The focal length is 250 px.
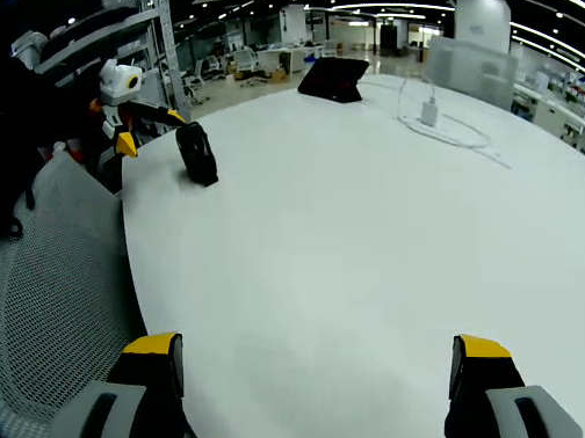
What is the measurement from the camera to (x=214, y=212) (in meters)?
0.301

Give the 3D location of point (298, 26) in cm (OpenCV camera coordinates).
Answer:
(2.0, -475.2, 468.6)

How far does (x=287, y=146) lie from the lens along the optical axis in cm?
41.0

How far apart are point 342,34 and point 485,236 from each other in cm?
638.0

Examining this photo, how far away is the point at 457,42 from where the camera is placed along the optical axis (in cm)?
73.6

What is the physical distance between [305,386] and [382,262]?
5.14 inches

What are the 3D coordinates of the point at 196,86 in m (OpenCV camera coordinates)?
(-2.003, -2.654, 4.192)

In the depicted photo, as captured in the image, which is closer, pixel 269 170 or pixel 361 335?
pixel 361 335

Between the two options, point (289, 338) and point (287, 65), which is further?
point (287, 65)

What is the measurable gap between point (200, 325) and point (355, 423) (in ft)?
0.484

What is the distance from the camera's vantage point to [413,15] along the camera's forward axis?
3.666 m

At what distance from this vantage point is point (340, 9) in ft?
14.260

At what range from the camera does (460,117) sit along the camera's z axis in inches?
18.78

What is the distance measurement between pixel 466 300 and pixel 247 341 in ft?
0.627

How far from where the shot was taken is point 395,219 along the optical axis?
0.834ft

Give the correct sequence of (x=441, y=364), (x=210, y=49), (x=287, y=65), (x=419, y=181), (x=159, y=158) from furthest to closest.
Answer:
(x=210, y=49)
(x=287, y=65)
(x=159, y=158)
(x=419, y=181)
(x=441, y=364)

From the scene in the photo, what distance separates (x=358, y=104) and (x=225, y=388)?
2.017 ft

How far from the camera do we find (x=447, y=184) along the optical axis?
28.8cm

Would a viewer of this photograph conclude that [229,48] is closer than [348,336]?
No

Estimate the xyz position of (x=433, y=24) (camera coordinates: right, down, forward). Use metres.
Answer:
(3.035, -4.431, 3.535)

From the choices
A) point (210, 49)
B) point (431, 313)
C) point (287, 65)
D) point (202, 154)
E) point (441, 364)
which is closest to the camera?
point (441, 364)

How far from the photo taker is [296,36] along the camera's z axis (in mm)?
4833

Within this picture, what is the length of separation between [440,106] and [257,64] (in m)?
4.419
